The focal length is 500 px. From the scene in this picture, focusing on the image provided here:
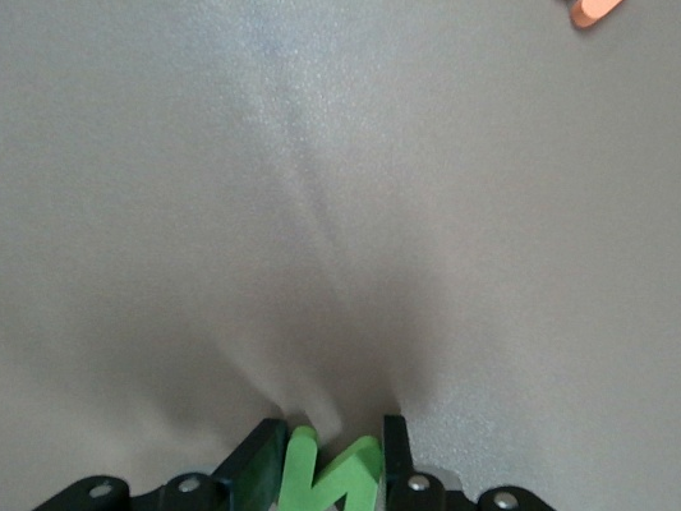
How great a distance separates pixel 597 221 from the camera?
0.151 m

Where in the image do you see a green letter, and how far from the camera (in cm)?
[327,482], 14.8 cm

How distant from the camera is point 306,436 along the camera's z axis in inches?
5.85

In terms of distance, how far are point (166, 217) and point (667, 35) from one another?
160 mm

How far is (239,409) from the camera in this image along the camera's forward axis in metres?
0.153

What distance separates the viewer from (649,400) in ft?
0.514

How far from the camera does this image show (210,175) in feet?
0.481

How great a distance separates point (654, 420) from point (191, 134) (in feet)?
0.568

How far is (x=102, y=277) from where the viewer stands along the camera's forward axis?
14.8 cm

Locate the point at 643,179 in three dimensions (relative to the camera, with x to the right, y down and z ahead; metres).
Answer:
(0.094, -0.024, 0.150)

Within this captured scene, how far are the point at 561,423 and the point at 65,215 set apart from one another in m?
0.166

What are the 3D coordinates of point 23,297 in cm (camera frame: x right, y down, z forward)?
(-9.3, 1.2, 14.8)

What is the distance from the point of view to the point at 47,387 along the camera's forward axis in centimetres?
15.1

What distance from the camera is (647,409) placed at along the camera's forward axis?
15.7 centimetres

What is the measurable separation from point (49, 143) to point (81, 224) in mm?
24
